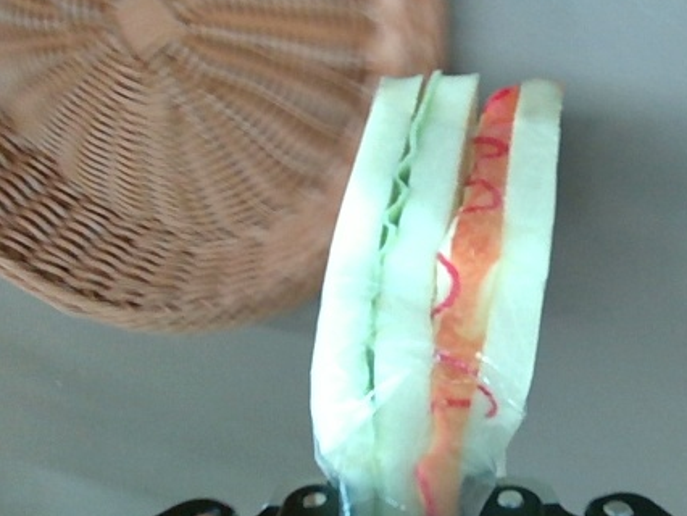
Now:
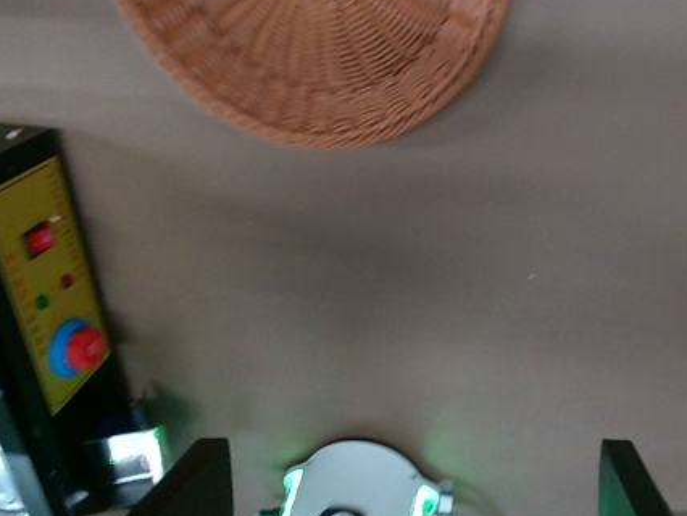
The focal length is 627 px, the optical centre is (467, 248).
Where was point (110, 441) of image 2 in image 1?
out of view
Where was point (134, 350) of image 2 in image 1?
out of view
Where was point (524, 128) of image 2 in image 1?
hidden
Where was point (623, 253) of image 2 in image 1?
out of view
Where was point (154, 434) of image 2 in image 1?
out of view
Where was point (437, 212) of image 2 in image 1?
hidden
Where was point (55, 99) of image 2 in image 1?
out of view
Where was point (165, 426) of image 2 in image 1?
out of view
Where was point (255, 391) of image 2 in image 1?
out of view
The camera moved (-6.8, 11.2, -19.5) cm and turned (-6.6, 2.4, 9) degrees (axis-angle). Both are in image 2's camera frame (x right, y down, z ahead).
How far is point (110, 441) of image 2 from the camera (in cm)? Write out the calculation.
Same point in image 1: out of view, so can't triangulate
Depth by eye ≈ 65.7 cm
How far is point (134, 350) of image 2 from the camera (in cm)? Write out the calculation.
Same point in image 1: out of view, so can't triangulate
Depth by eye ≈ 70.4 cm
